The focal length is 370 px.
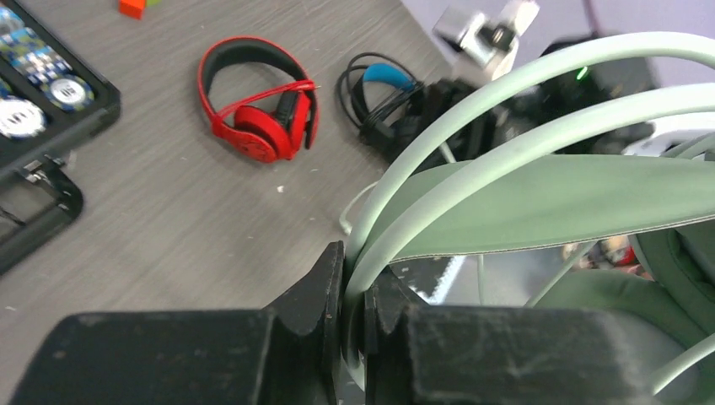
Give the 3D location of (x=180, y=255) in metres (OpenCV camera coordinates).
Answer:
(-0.211, 0.060, 0.433)

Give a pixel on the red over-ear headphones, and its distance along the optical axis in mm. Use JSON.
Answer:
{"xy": [257, 126], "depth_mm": 446}

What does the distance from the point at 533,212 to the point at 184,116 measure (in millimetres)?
480

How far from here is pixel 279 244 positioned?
500 mm

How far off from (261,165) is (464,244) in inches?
17.61

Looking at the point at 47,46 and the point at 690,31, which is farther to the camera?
the point at 690,31

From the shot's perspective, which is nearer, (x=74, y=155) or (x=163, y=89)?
(x=74, y=155)

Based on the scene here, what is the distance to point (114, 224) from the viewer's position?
0.41m

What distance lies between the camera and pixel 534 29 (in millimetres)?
705

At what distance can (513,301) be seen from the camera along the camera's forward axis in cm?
72.3

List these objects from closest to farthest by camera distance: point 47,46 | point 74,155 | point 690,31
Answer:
point 47,46 < point 74,155 < point 690,31

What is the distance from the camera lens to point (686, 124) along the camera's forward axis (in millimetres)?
385

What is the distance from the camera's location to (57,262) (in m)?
0.37

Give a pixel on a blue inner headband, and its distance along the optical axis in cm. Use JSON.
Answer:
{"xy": [380, 80], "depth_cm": 67.0}

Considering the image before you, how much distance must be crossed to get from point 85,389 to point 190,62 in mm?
553

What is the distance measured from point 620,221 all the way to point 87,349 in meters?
0.12

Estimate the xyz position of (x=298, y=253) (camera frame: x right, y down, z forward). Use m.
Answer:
(-0.082, 0.068, 0.512)

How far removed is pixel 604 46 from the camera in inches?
3.42

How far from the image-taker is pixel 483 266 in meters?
0.70
